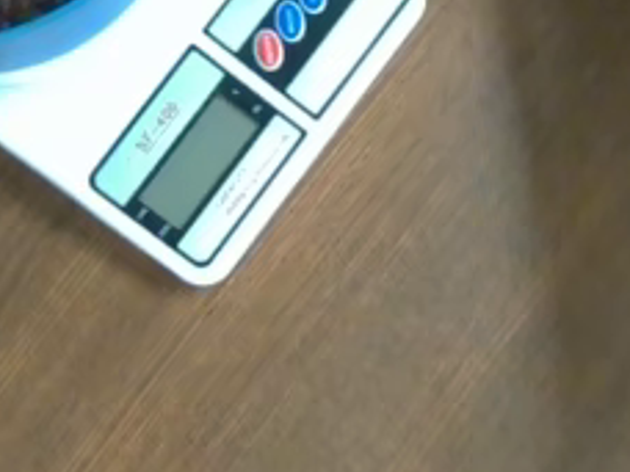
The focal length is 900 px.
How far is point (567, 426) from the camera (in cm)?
36.0
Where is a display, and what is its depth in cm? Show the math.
Location: (225, 125)
Opposite edges: (158, 216), (239, 108)
Size in the image = √((239 - 158)² + (216 - 108)²) = 135 px
Real size ≈ 5.2 cm
Distance from the camera = focal length · real size / size in the image = 900 · 5.2 / 135 = 34.7 cm
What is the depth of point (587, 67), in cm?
37.2
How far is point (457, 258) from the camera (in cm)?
36.3
